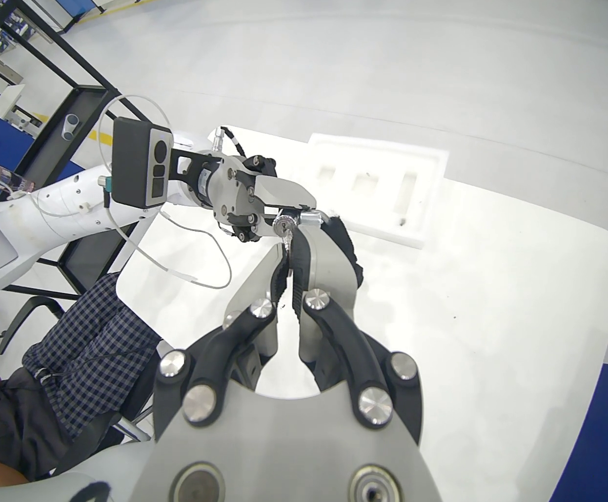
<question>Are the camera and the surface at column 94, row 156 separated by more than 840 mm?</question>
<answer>Yes</answer>
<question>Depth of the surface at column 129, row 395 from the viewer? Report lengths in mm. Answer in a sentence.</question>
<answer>The surface at column 129, row 395 sits 657 mm from the camera.</answer>
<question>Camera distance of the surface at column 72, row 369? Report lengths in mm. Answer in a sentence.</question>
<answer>The photo places the surface at column 72, row 369 at a depth of 614 mm.</answer>
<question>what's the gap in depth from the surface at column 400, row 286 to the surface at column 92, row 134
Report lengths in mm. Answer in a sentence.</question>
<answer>The surface at column 92, row 134 is farther from the camera than the surface at column 400, row 286 by 1618 mm.</answer>
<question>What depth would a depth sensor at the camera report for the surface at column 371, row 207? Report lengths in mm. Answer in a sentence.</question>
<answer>From the viewpoint of this photo, the surface at column 371, row 207 is 479 mm away.</answer>
